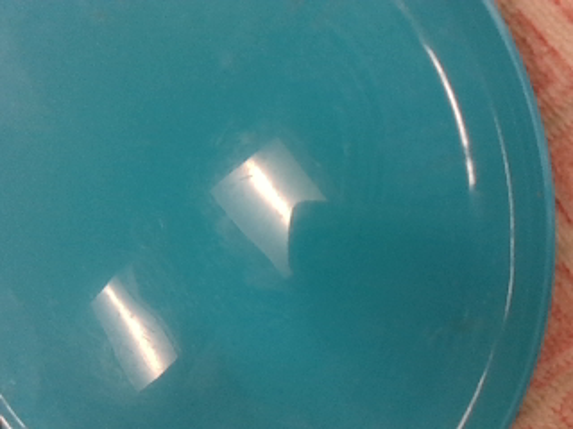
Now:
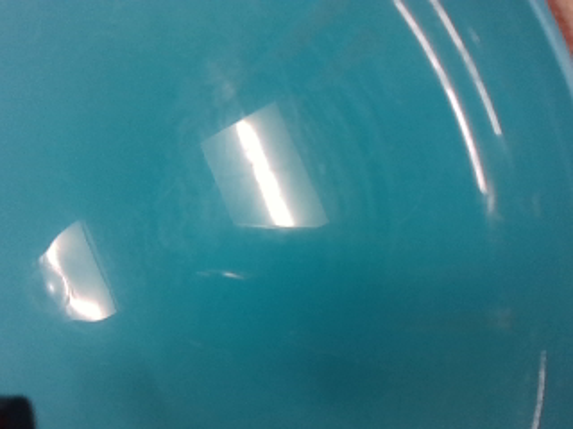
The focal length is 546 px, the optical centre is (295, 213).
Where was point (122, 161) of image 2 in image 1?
[185, 121]
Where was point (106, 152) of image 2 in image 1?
[172, 117]
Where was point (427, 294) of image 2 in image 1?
[414, 150]
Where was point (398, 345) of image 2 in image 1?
[403, 192]
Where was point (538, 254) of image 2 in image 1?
[480, 101]
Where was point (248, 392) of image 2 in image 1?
[306, 258]
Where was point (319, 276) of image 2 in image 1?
[339, 160]
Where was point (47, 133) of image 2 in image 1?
[126, 116]
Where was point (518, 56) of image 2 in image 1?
out of view
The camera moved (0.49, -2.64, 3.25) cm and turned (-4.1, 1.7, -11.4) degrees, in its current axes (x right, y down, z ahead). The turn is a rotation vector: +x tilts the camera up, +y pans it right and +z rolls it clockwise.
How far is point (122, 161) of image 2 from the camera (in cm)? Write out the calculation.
In image 1: (185, 121)
Lens distortion: small
Corrected for the turn = (185, 121) rotated by (4.1, -1.7, 11.4) degrees = (191, 58)
Parallax in y = 58 - 161 = -103 px
Pixels from centre = 58 - 213 = -155 px
Depth = (focal length * move down - pixels from centre * move ahead) / parallax = (546 * (-2.64) - (-155) * 3.25) / (-103) = (-1441.44 - (-503.75)) / (-103) = -937.69 / (-103) = 9.1 cm
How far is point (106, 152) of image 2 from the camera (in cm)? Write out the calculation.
In image 1: (172, 117)
Lens distortion: small
Corrected for the turn = (172, 117) rotated by (4.1, -1.7, 11.4) degrees = (179, 51)
Parallax in y = 51 - 152 = -101 px
Pixels from centre = 51 - 213 = -162 px
Depth = (focal length * move down - pixels from centre * move ahead) / parallax = (546 * (-2.64) - (-162) * 3.25) / (-101) = (-1441.44 - (-526.5)) / (-101) = -914.94 / (-101) = 9.1 cm
